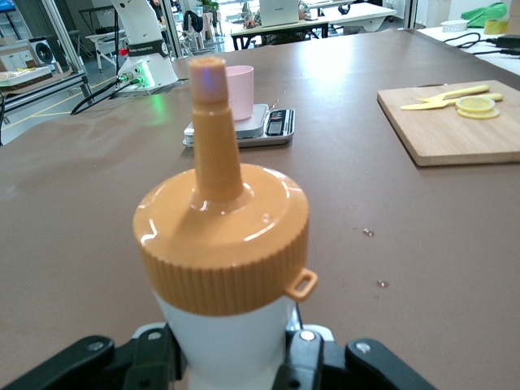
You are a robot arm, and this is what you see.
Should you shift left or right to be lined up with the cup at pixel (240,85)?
left
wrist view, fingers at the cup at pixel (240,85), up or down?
up
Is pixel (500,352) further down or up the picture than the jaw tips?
down
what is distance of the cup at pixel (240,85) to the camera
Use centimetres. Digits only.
53.5
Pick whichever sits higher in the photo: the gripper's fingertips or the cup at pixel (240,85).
the cup at pixel (240,85)
